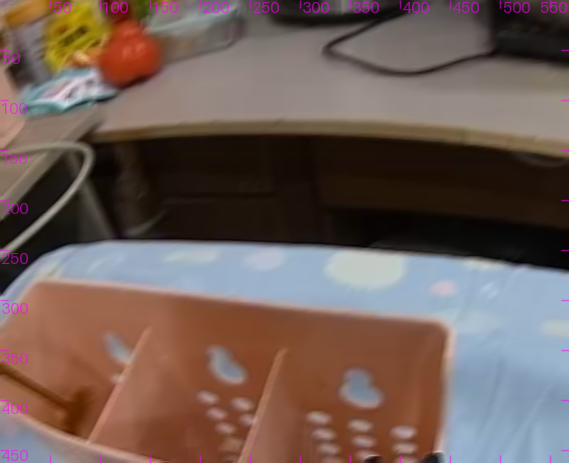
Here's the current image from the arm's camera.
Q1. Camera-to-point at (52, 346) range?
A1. 0.223 meters

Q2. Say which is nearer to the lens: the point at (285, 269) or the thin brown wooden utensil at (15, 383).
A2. The thin brown wooden utensil at (15, 383)

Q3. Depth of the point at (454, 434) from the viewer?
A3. 0.258 meters

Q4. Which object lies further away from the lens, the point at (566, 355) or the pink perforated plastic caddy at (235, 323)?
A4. The point at (566, 355)

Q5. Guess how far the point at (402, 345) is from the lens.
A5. 0.162 meters

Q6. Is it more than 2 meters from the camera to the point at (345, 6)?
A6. No

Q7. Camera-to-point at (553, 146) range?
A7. 0.442 meters

